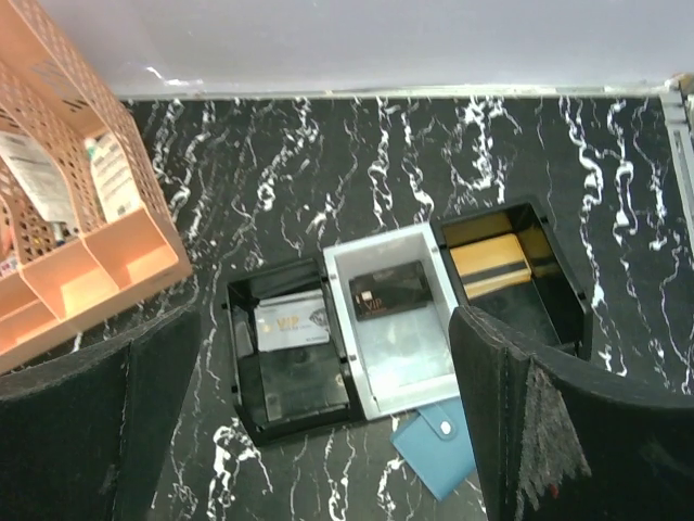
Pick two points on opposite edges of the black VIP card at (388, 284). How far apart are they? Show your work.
True size: about 5.5 cm
Opposite edges: (384, 269), (395, 312)
Size in pixels = sqrt((395 - 384)^2 + (312 - 269)^2) = 44 px
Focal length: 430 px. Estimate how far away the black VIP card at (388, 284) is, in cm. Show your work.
Depth = focal length * true size / size in pixels = 430 * 5.5 / 44 = 53.8 cm
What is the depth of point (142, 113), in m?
0.69
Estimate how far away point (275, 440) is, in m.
0.45
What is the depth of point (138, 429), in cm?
10.1
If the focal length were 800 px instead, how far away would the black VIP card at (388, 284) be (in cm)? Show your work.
Depth = focal length * true size / size in pixels = 800 * 5.5 / 44 = 100.0 cm
